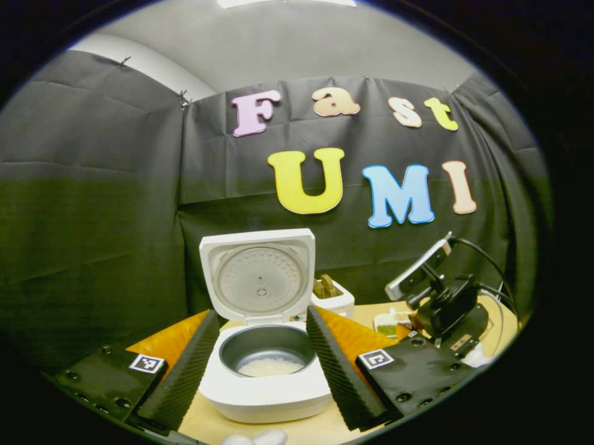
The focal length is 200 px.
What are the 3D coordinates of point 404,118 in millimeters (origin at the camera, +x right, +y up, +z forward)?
(652, 653, 854)

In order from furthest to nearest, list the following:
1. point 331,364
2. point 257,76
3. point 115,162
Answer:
1. point 257,76
2. point 115,162
3. point 331,364

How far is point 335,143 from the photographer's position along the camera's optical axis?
89.7 cm

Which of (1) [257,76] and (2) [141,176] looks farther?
(1) [257,76]

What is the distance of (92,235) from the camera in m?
0.43

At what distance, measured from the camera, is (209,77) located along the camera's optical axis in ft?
5.83

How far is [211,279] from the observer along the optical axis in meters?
0.40

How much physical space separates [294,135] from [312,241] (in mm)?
734

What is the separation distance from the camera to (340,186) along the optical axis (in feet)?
2.92

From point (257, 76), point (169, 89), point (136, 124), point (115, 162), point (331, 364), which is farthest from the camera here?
point (257, 76)

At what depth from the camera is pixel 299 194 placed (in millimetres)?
903

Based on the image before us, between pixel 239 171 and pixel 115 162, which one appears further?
pixel 239 171

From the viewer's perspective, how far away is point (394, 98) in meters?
0.86

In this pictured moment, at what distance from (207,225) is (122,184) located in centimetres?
48.9

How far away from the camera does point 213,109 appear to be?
3.211 ft

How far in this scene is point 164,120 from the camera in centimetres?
83.1

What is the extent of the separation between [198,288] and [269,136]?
1.00 metres

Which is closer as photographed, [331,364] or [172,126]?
[331,364]

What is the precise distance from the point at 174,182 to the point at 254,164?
0.46 meters

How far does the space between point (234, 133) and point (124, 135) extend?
0.60m

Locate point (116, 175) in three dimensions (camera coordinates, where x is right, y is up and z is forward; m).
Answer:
(-0.753, 0.238, 0.555)

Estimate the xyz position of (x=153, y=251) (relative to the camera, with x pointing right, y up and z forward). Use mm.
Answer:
(-655, -154, 726)

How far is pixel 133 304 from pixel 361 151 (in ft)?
4.33
